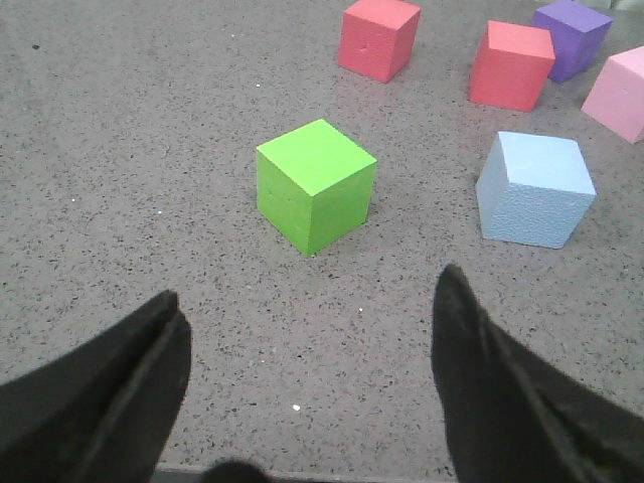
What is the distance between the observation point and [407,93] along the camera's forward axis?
510mm

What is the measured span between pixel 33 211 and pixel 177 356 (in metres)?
0.319

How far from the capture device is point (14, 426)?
0.203 ft

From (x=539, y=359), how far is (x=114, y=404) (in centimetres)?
7.0

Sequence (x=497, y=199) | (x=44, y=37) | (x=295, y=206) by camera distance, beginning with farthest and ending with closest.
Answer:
(x=44, y=37) → (x=497, y=199) → (x=295, y=206)

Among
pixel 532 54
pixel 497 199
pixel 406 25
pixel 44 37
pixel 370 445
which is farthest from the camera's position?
pixel 44 37

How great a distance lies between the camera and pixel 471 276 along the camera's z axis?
0.352m

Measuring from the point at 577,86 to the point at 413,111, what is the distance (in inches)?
7.87

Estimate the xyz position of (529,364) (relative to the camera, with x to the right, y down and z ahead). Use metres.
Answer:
(0.034, 0.024, 0.082)

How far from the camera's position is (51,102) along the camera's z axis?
454 millimetres

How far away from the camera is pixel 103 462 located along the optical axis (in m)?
0.075

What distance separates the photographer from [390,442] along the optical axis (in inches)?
10.58

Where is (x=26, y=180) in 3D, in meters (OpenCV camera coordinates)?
(-0.228, -0.030, 0.383)

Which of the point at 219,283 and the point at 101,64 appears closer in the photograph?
the point at 219,283

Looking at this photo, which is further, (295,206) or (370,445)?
(295,206)

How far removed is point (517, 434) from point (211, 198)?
33.1cm

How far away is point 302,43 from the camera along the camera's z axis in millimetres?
565

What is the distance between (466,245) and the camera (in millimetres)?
372

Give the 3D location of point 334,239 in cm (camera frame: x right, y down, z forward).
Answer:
(0.9, 1.5, 36.3)

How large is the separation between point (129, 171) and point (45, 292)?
12.0 centimetres

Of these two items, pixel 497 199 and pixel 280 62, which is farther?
pixel 280 62

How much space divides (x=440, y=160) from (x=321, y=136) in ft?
0.454

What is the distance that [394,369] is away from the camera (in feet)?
0.977
